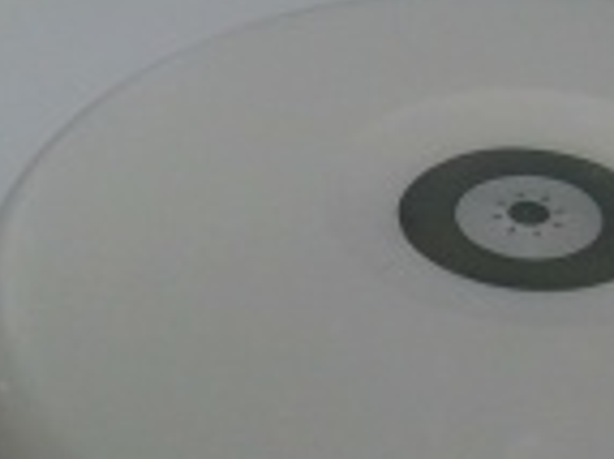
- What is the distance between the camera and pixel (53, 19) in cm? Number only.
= 40.5
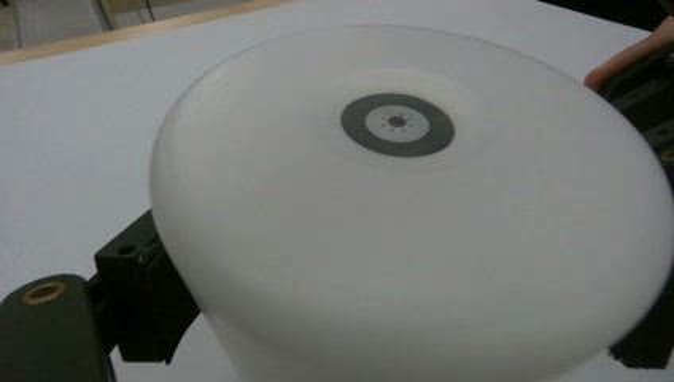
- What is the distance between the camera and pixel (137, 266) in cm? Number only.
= 6.6
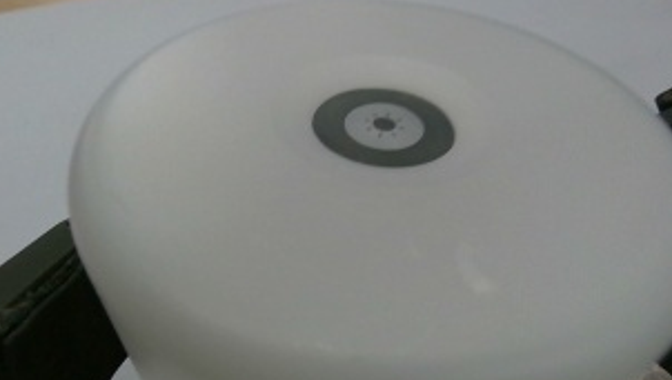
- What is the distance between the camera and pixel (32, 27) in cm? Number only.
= 35.1
